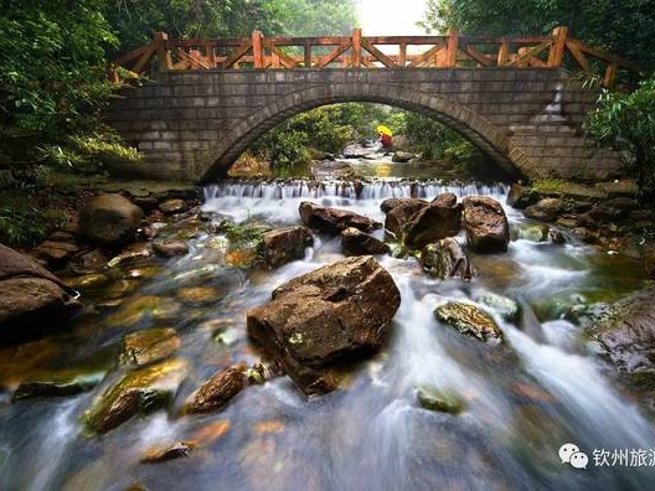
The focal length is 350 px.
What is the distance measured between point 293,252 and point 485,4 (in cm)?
1165

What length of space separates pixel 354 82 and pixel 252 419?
8.88 meters

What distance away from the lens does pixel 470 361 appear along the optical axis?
167 inches

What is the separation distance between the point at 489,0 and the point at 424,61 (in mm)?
4607

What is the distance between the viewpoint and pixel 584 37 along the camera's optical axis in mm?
10697

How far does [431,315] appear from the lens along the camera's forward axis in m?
5.05

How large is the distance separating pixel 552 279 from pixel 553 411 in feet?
10.5

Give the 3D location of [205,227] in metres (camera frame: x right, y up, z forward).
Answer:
(-2.99, 0.44, 8.58)

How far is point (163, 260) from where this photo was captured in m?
6.81

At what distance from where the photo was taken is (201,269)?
6525 mm

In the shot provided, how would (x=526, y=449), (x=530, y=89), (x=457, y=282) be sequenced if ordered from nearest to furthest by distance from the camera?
(x=526, y=449) < (x=457, y=282) < (x=530, y=89)

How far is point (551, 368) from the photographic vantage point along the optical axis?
4216 millimetres

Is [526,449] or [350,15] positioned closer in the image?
[526,449]

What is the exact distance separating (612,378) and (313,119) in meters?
16.6

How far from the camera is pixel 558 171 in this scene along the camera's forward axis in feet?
32.9

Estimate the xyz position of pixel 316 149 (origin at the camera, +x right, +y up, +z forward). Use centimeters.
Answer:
(-57, 502, 1852)

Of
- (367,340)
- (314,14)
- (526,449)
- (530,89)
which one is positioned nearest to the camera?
(526,449)

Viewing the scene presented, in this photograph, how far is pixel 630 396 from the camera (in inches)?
145

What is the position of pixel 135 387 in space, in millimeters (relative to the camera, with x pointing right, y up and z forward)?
(-1948, -1443, 3551)

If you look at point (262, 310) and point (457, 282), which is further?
point (457, 282)

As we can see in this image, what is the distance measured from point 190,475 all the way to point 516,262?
20.7ft

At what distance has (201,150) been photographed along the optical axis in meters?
10.3

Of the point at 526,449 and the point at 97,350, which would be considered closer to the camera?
the point at 526,449
